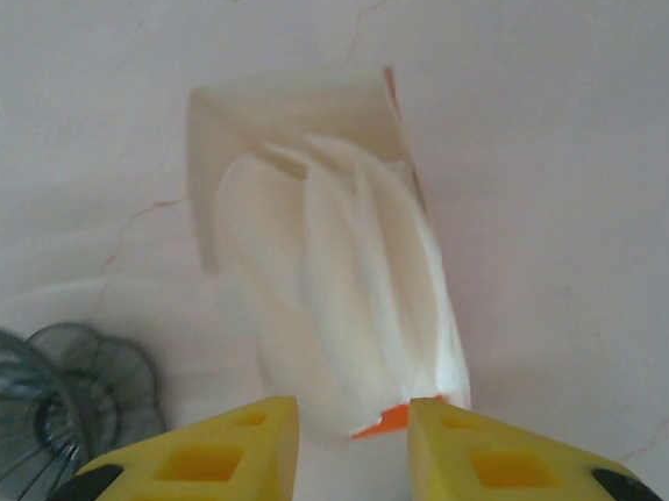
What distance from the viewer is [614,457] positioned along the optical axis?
22.3 cm

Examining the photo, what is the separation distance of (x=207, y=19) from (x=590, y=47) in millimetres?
213

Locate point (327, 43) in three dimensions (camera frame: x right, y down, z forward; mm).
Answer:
(-4, -114, 253)

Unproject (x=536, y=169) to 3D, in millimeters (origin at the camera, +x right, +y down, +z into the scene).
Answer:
(108, -43, 240)

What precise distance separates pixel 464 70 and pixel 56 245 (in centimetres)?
24.0

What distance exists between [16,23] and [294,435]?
29.4 centimetres

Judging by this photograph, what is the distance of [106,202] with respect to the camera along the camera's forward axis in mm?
249

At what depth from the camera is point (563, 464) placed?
6.3 cm

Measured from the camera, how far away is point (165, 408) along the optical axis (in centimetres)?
23.6

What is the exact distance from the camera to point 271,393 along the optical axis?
234mm

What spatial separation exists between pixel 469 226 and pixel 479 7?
0.405ft

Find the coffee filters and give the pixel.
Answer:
(349, 279)

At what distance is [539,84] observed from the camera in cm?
24.6

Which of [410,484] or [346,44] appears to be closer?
[410,484]

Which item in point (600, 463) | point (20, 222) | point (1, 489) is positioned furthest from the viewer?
point (20, 222)

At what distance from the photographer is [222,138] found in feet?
0.819

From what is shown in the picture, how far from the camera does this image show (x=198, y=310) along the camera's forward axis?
0.240 meters

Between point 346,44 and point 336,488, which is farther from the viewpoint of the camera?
point 346,44
